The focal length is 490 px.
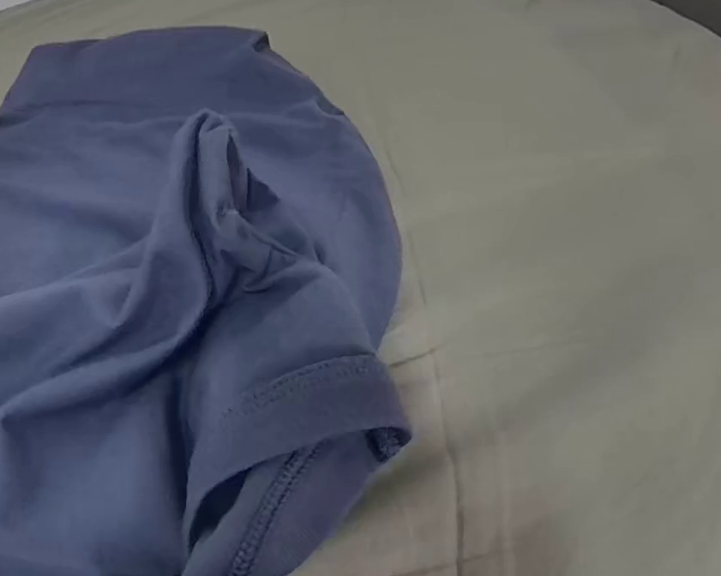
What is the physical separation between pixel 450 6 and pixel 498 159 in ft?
0.923

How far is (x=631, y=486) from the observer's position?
0.474 feet

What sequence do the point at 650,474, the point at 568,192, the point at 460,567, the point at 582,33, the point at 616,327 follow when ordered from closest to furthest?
the point at 460,567 < the point at 650,474 < the point at 616,327 < the point at 568,192 < the point at 582,33

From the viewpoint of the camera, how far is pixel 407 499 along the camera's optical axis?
13.7 cm

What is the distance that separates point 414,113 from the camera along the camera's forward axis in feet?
0.912

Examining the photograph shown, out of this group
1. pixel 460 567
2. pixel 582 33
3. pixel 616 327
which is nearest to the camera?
pixel 460 567

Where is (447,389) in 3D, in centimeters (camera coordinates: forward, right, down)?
(16.3, 3.0, 3.3)

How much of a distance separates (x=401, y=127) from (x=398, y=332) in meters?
0.139

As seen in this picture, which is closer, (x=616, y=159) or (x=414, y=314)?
(x=414, y=314)

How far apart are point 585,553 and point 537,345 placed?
0.247ft

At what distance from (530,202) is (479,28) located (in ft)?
0.811

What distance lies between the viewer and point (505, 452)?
150mm

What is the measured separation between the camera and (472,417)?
0.157 m

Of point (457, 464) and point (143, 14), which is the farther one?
point (143, 14)

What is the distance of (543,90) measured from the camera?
12.38 inches

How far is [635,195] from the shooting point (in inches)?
9.60

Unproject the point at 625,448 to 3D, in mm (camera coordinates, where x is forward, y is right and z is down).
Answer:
(153, 96, 50)

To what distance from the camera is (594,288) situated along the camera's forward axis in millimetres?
198

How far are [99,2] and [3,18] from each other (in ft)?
0.732

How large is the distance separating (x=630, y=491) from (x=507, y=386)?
5.7 cm

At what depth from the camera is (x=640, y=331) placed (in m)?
0.186

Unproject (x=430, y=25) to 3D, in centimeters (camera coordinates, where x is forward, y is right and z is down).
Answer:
(39.1, 7.1, -22.5)

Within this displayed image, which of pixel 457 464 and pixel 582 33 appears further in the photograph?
pixel 582 33
